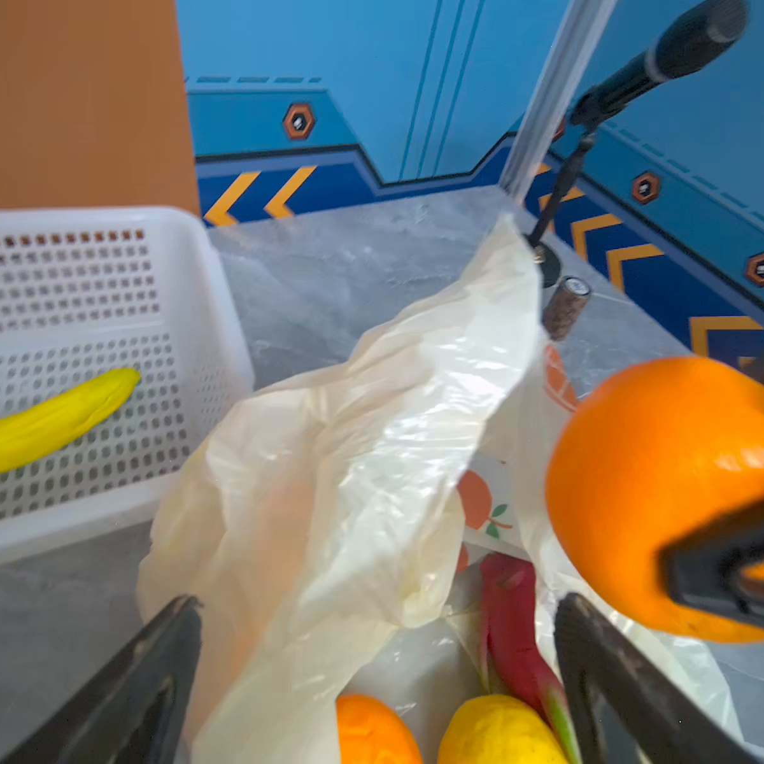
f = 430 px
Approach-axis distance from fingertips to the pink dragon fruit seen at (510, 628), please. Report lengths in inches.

4.6 inches in the pointing direction.

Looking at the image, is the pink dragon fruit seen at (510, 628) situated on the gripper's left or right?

Looks like right.

